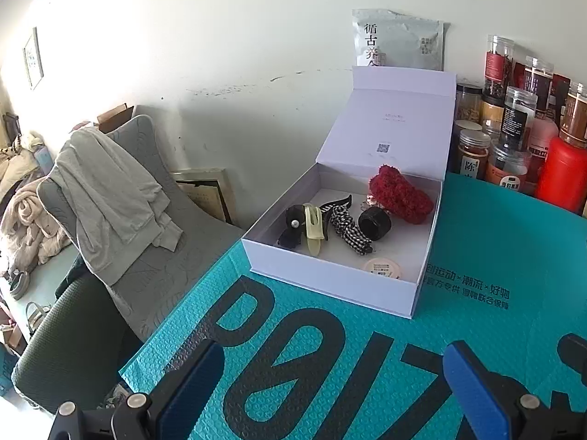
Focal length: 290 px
Pushed sideways the long way to the frame's border, which border does the box at column 396, row 117 hit, right or left? Format: JSON

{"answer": "left"}

If you pull the red pompom at column 391, row 188 toward the centre of the photo, on which side of it are you, left or right? Format: JSON

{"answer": "left"}

